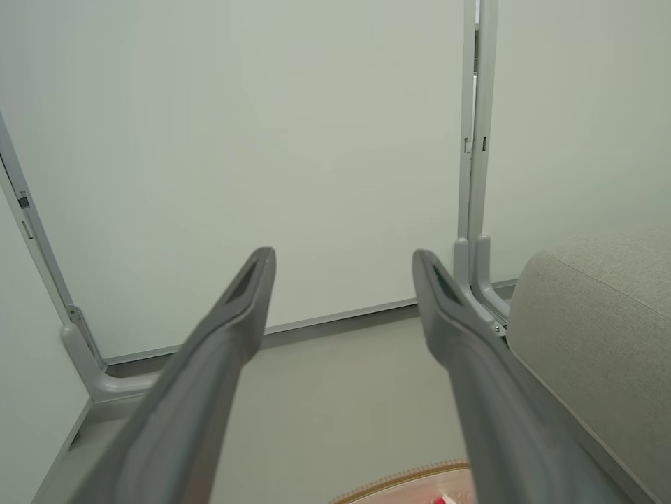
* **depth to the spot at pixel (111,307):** 784 mm
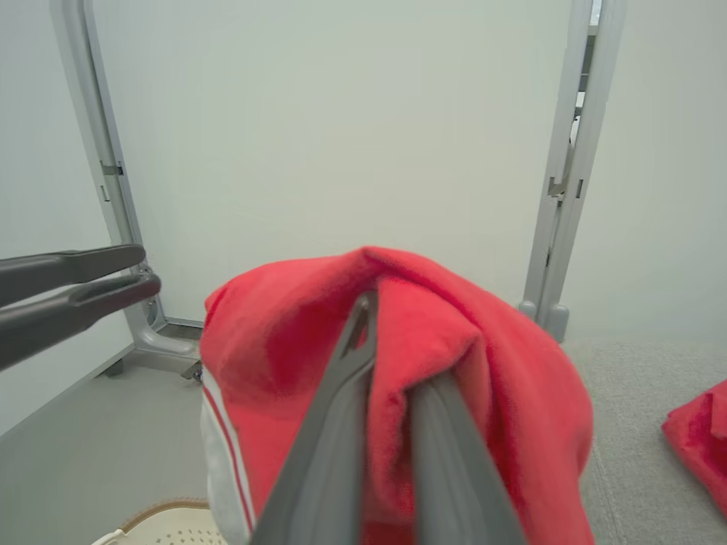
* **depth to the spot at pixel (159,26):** 751 mm
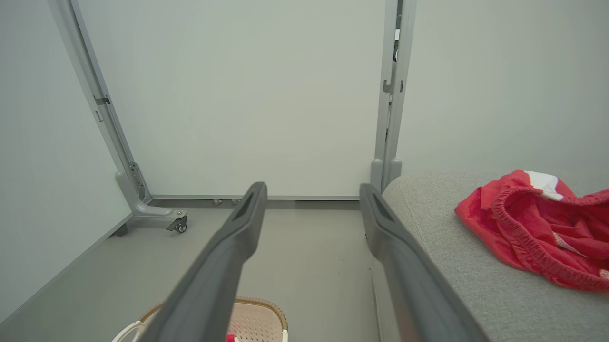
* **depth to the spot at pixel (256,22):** 682 mm
